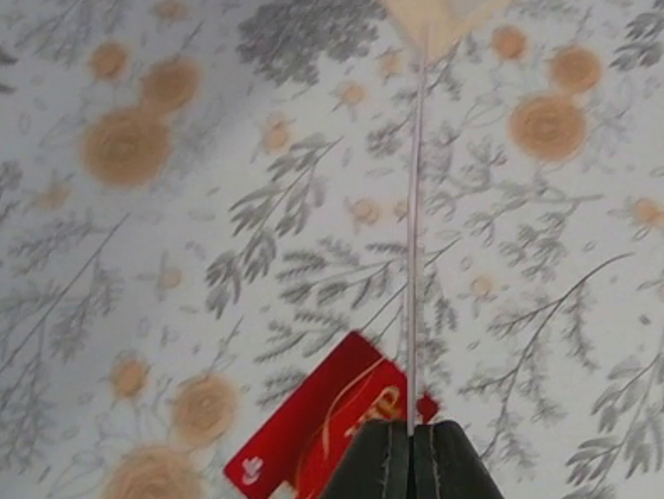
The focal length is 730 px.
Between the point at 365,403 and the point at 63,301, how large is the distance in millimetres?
151

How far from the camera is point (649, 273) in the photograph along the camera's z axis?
1.125 ft

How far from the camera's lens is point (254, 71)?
0.397 m

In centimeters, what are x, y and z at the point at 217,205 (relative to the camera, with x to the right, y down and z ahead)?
(-5.6, -2.3, 37.3)

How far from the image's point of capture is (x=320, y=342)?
13.58 inches

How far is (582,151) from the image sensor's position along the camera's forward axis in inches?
14.46

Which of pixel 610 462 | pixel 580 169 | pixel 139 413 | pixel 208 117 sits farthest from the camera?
pixel 208 117

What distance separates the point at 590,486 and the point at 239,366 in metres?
0.164

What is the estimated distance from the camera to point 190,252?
14.38 inches

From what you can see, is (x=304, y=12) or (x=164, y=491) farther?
(x=304, y=12)

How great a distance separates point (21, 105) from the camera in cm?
40.0

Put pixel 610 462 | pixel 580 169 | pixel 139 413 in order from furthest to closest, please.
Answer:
pixel 580 169
pixel 139 413
pixel 610 462

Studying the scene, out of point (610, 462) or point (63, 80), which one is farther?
point (63, 80)

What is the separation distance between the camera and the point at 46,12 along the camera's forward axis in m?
0.420

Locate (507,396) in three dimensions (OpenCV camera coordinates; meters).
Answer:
(0.080, 0.066, 0.330)

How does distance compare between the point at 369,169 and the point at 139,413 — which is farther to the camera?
the point at 369,169

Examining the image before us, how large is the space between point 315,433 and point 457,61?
207 mm

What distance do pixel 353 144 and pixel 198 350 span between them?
127 millimetres

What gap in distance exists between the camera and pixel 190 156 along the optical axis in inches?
15.08

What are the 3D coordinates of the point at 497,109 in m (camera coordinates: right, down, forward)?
(0.088, -0.075, 0.379)

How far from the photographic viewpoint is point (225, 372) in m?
0.344

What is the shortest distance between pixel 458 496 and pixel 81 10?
1.354 feet

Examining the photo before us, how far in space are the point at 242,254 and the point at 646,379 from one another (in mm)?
198
